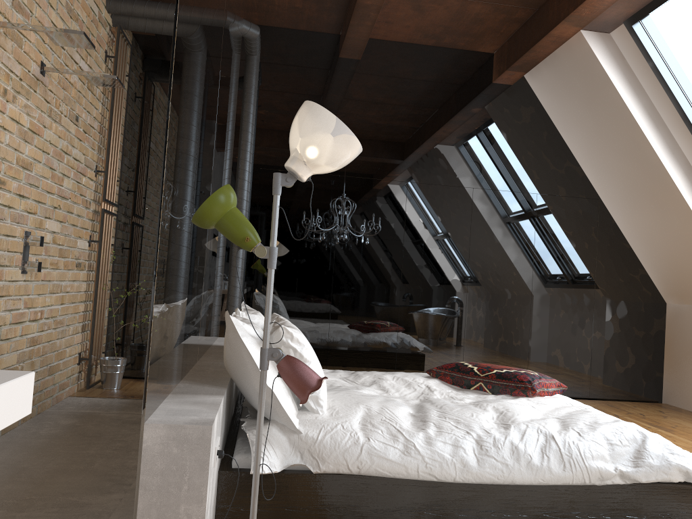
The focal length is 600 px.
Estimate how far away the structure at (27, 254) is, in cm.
346.9
